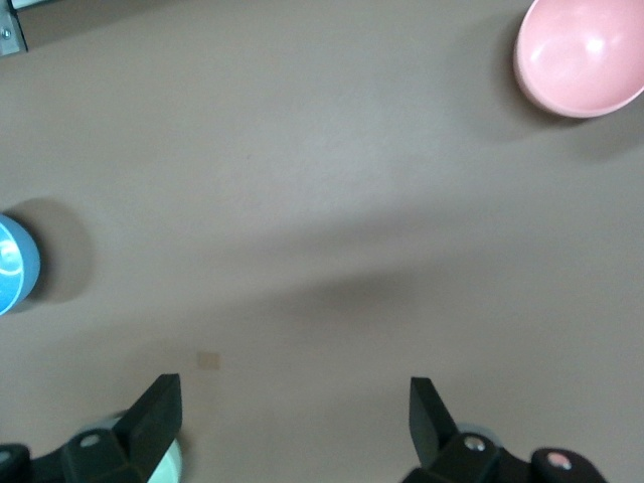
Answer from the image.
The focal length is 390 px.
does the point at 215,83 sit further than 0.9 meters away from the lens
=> nope
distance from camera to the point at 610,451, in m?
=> roughly 0.479 meters
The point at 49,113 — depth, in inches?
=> roughly 18.4 inches
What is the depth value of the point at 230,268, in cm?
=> roughly 48.0 centimeters
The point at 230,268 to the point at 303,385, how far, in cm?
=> roughly 17.5 centimeters
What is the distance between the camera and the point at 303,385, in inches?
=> roughly 19.5 inches
